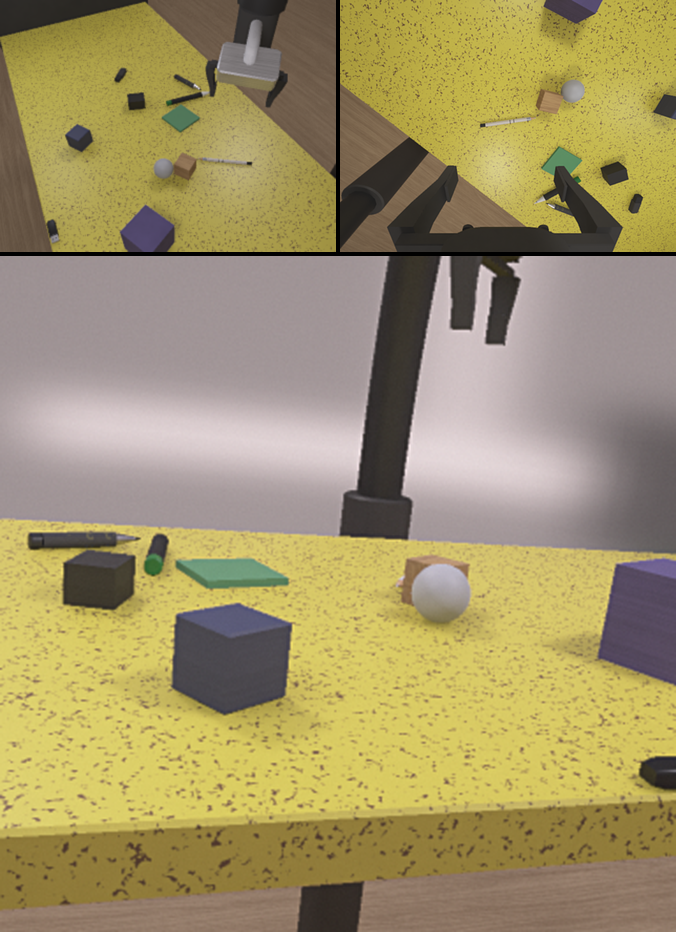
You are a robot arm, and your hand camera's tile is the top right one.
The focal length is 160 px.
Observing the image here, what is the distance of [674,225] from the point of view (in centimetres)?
45.4

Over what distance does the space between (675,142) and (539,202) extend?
33.3 cm

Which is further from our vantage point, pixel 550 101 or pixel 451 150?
pixel 451 150

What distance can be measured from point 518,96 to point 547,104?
58mm

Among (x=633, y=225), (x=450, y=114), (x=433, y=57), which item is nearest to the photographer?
(x=433, y=57)

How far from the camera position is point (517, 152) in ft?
1.155

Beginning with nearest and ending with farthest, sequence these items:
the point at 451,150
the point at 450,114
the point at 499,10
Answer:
the point at 499,10 → the point at 450,114 → the point at 451,150

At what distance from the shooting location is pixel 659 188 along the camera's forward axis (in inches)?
15.88

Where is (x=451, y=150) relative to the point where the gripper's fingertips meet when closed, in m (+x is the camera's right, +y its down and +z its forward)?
(-0.119, 0.013, 0.212)

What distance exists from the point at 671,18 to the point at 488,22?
11.85 inches

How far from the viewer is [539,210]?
41.8cm

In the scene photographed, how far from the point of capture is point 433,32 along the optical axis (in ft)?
0.870

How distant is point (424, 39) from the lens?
0.881 feet

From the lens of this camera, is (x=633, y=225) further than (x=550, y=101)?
Yes

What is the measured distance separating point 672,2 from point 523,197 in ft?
1.506

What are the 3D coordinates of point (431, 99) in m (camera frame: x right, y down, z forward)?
(-0.144, -0.050, 0.305)

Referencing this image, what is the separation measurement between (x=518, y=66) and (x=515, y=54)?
0.062 feet

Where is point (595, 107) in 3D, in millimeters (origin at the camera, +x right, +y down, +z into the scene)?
(174, -37, 321)

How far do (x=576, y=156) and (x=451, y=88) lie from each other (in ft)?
0.971

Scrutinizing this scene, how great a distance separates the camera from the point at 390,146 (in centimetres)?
130.1

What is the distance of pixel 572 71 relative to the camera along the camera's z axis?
0.295 m

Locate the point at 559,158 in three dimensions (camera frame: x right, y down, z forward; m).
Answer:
(0.113, 0.070, 0.354)

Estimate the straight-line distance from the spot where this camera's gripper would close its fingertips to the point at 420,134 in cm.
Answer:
26.5

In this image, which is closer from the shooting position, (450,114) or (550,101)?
(550,101)

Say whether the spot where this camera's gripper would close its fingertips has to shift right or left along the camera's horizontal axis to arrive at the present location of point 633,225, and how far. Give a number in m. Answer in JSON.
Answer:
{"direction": "right", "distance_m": 0.348}

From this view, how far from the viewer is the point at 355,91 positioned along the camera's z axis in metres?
0.295
